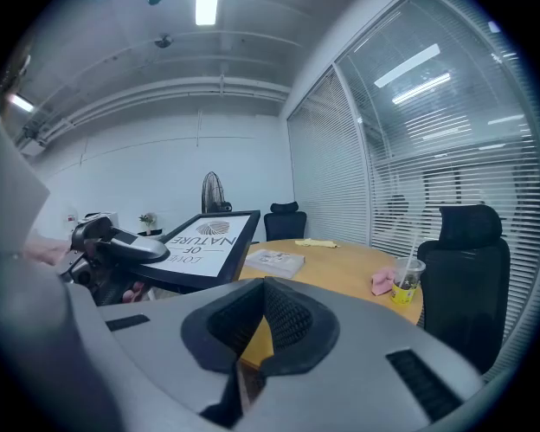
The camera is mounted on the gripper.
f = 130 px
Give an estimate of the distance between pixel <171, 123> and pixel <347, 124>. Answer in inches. 93.7
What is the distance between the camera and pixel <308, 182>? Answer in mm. 1467
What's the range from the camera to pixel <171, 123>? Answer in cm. 148.3
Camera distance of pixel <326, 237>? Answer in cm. 124.0
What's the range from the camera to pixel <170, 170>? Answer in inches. 60.8
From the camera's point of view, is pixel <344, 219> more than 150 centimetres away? no
